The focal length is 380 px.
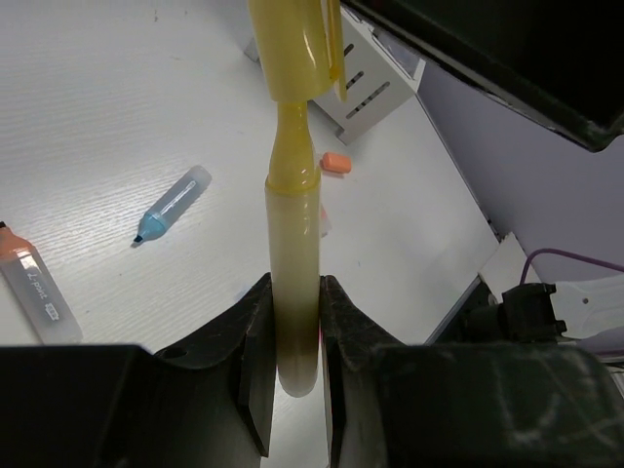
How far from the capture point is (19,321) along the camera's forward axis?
0.867 feet

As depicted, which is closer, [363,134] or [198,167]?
[198,167]

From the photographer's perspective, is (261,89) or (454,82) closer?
(261,89)

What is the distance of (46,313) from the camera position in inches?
10.52

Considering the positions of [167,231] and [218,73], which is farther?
[218,73]

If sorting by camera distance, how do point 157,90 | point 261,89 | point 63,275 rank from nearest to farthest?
point 63,275, point 157,90, point 261,89

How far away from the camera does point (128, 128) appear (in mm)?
359

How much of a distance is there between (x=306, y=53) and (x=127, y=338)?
0.295m

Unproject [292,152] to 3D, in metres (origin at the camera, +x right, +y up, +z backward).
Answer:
(-0.005, 0.020, -0.086)

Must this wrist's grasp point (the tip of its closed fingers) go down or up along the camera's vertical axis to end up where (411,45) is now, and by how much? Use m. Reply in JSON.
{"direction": "up", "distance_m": 0.051}

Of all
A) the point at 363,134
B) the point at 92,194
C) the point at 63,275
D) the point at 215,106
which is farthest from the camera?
the point at 363,134

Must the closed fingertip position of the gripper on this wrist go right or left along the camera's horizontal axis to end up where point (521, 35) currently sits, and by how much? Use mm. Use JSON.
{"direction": "right", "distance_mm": 43}

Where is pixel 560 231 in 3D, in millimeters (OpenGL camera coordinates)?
(463, 15, -713)

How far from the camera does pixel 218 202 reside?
15.46 inches

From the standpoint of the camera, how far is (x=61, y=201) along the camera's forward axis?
0.305 m

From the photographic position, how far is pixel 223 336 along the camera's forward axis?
85 mm

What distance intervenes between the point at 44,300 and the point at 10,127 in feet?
0.476

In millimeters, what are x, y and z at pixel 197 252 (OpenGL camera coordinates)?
(-111, -12, -361)

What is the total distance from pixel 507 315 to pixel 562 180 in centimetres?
32.7

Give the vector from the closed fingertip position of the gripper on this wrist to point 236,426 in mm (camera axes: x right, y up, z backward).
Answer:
(-6, -13, 91)

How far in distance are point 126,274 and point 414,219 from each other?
42.2cm

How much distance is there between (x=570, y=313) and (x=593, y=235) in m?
0.328

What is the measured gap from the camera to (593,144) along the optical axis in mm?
75

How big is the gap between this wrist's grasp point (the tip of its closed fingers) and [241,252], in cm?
25.0

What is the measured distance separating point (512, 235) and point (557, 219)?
85 millimetres

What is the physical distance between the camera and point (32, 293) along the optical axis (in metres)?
0.267

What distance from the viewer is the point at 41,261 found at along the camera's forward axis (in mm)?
278
